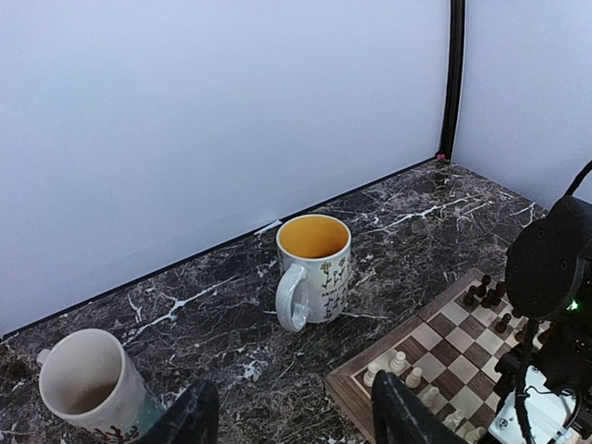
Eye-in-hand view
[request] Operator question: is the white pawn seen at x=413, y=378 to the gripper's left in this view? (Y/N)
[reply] N.
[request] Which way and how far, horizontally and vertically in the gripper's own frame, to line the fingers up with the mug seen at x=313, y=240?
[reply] 2.8 cm right; 10.0 cm down.
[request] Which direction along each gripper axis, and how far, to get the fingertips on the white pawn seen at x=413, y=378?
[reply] 12.6 cm right; 17.5 cm down; 13.2 cm forward.
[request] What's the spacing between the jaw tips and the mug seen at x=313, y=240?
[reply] 32.0 cm.
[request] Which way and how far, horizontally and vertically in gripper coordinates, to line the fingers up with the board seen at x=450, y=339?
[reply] 19.3 cm right; 17.6 cm down.
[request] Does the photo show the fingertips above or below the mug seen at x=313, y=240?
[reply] Below.
